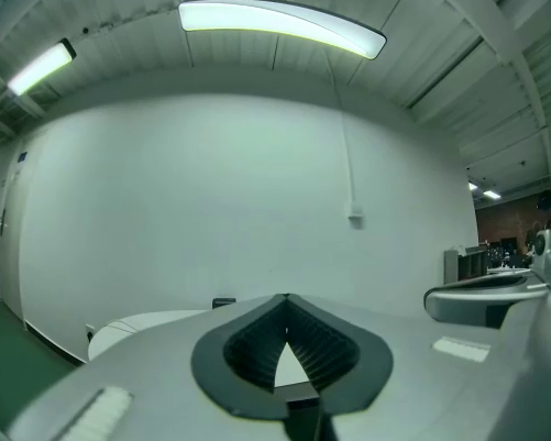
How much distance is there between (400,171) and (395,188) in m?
0.193

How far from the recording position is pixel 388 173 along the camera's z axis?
1050mm

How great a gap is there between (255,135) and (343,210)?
0.726 m

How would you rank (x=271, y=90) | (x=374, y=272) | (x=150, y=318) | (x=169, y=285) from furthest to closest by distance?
(x=271, y=90) → (x=374, y=272) → (x=169, y=285) → (x=150, y=318)

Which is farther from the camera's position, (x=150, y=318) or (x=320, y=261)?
(x=320, y=261)

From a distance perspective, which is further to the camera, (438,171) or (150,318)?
(438,171)

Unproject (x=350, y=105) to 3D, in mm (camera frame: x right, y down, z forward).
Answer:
(621, -973, 1132)

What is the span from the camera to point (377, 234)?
953mm

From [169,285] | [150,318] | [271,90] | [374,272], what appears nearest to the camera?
[150,318]

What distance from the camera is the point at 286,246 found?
0.884 meters

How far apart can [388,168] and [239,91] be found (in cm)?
127.4

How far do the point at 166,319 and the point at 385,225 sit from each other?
1.315 meters

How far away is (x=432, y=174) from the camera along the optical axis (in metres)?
1.128

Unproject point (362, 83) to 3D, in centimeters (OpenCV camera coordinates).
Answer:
(81.2, -130.8, 116.1)

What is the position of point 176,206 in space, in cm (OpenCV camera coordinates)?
(-55.7, -7.6, 86.0)

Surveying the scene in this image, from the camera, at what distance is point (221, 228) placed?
86.6cm

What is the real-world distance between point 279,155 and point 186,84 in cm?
102.8

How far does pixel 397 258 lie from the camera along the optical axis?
94.0 centimetres

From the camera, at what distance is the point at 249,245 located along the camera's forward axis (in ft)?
2.841

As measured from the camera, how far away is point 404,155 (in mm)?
1109

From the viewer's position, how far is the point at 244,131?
0.977 metres

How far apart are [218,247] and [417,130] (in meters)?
2.070

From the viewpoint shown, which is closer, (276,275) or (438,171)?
(276,275)
